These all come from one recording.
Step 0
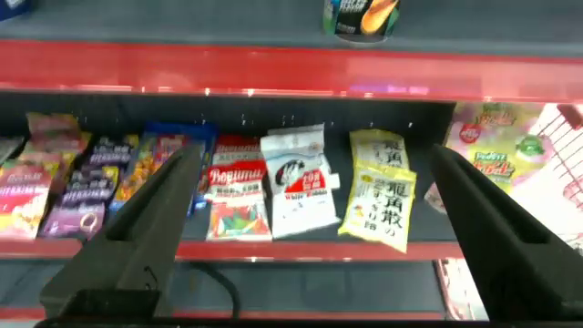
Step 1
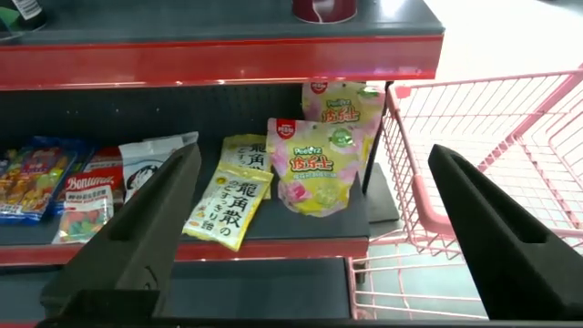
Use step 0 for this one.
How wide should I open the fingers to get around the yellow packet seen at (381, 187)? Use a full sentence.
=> The yellow packet seen at (381, 187) is approximately 126 millimetres in width.
